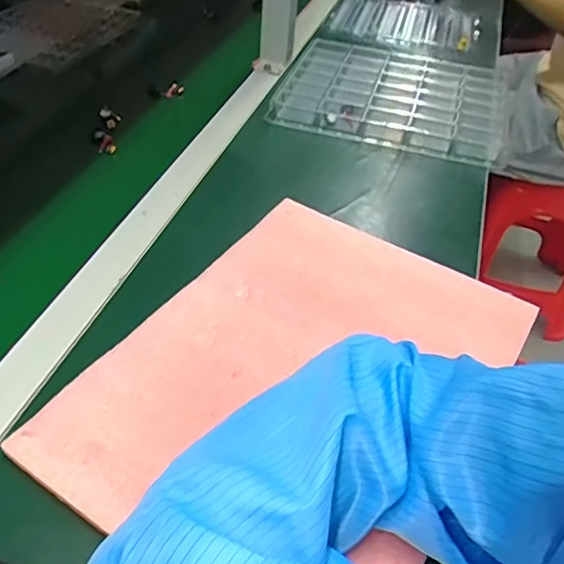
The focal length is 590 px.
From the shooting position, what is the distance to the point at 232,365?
0.440 m

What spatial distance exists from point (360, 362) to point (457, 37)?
708 mm

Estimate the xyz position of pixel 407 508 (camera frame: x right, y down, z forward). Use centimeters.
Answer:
(6.8, 12.3, 32.2)

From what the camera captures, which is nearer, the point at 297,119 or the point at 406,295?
the point at 406,295

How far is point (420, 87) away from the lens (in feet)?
2.490

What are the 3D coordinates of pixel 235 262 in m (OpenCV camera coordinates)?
(-0.041, -0.017, 0.516)

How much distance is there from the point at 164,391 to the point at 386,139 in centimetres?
42.3

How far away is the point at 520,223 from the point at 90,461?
126.4cm

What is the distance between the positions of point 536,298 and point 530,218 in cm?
23.7

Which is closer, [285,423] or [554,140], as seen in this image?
[285,423]

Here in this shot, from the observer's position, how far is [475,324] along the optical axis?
49.2 cm

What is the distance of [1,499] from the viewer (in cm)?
36.6

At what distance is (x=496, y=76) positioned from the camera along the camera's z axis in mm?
787

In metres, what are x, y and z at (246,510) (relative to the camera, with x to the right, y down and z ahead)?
(-0.017, 0.109, 0.282)

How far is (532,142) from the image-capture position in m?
1.066

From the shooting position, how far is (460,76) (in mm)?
779

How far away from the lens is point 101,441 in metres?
0.386

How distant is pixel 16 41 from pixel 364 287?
678mm

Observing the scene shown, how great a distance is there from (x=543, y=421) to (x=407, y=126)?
48.0cm

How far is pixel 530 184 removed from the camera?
1.213m

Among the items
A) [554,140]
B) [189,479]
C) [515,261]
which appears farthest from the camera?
[515,261]

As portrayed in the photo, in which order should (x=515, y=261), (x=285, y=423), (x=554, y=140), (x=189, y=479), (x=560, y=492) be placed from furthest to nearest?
1. (x=515, y=261)
2. (x=554, y=140)
3. (x=285, y=423)
4. (x=189, y=479)
5. (x=560, y=492)
